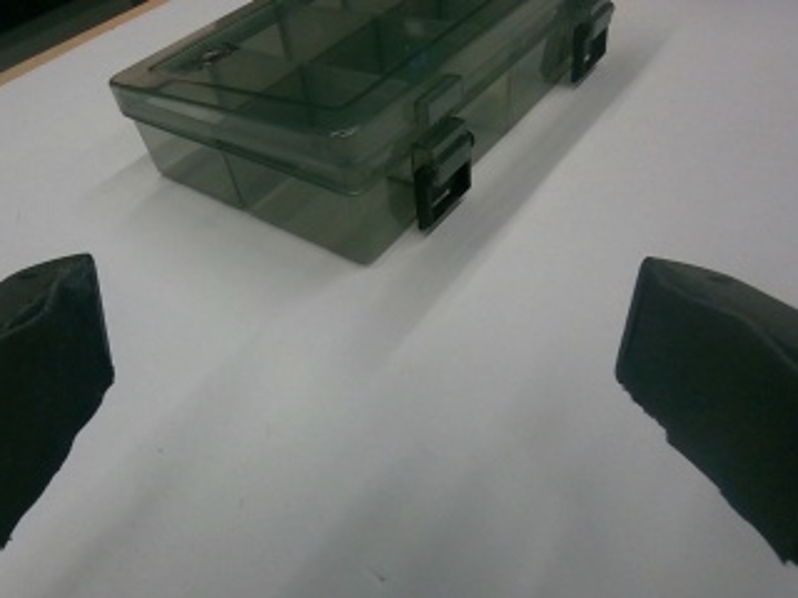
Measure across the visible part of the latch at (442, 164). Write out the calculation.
Real size ~ 3.3 cm
Endpoints: (442, 120), (442, 218)
Size in pixels = 218 - 120 = 98 px
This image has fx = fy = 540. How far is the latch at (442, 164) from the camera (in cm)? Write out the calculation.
Distance = focal length * real size / size in pixels = 540 * 3.3 / 98 = 18.2 cm
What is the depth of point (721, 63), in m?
0.240
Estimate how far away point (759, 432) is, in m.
0.066
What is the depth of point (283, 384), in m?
0.158
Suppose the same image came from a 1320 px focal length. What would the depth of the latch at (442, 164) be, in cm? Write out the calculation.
Distance = focal length * real size / size in pixels = 1320 * 3.3 / 98 = 44.4 cm
